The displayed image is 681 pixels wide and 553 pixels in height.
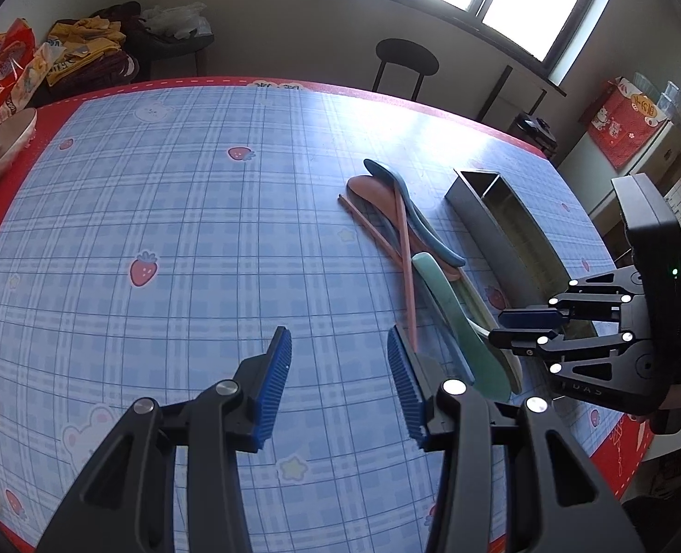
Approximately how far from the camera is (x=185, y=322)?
176 mm

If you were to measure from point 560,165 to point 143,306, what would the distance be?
2279 millimetres

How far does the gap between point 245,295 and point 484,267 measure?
240 mm

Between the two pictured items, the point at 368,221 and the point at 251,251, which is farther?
the point at 368,221

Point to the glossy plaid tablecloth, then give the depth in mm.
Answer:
(155,227), 204 mm

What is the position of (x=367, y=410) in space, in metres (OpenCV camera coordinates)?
(0.018, 0.092, 0.181)

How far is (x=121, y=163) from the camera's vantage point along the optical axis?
0.737ft

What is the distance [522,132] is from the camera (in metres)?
1.046

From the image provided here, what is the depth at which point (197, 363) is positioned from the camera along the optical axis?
16.6cm

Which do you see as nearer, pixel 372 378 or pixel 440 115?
pixel 372 378

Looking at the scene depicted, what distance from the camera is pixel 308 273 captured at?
222 millimetres

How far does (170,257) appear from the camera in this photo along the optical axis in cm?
19.6

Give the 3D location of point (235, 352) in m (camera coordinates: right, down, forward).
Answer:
(-0.070, 0.051, 0.178)

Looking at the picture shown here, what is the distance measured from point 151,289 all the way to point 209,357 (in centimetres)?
6.9

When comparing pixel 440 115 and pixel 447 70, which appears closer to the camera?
pixel 440 115

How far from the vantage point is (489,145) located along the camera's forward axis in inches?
18.61

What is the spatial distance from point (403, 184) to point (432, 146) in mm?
180

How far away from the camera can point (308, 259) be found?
22.9cm
